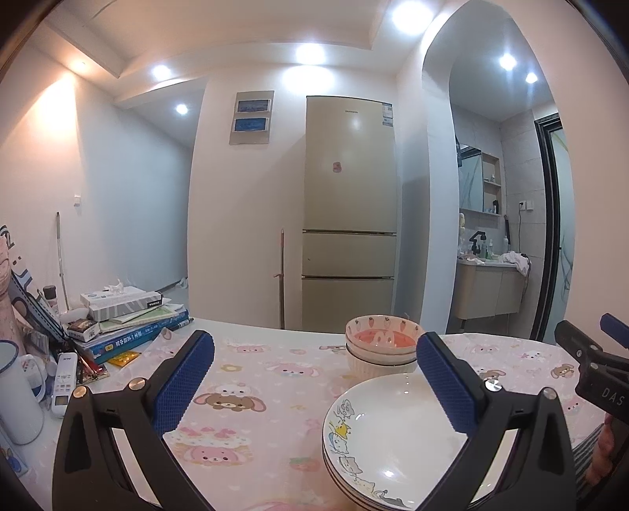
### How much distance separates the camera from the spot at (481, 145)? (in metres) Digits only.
1.72

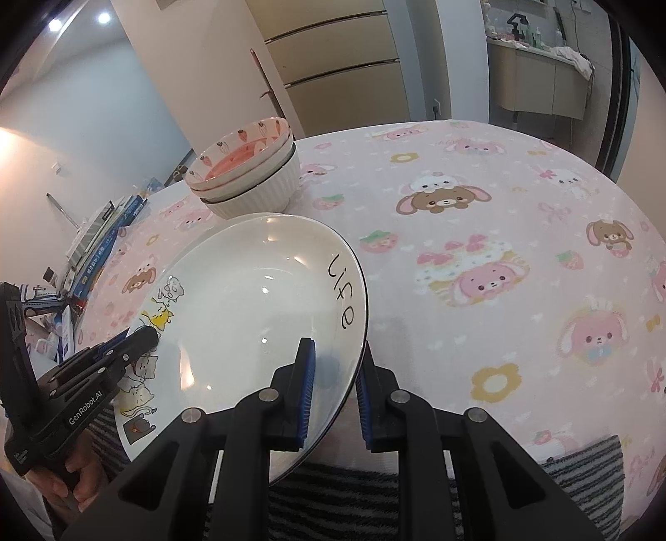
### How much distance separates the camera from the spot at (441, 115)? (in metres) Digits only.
1.14

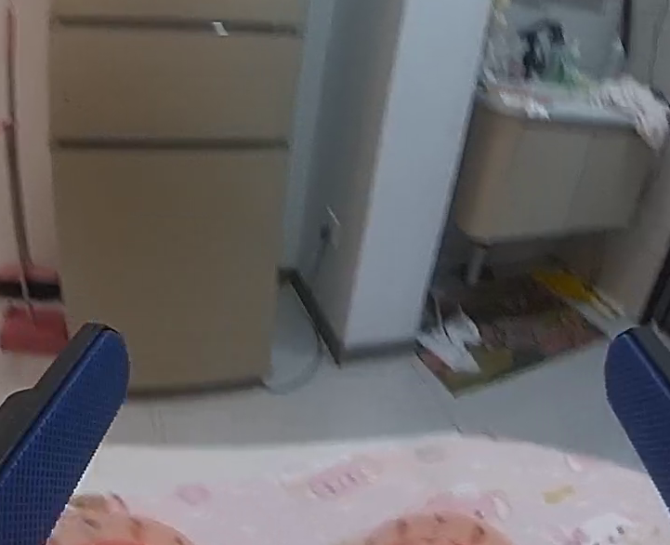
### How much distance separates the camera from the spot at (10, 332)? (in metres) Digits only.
1.45

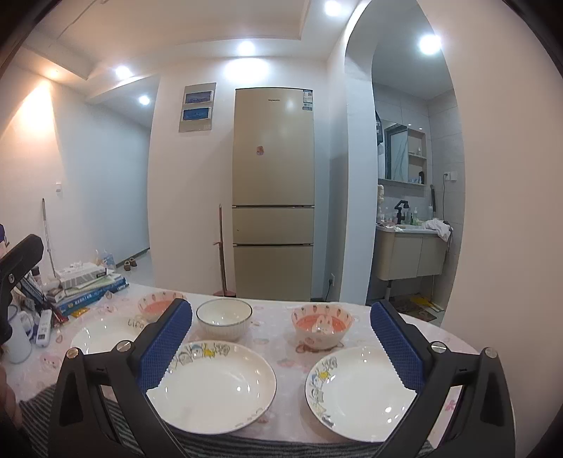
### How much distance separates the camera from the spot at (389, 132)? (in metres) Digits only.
1.77

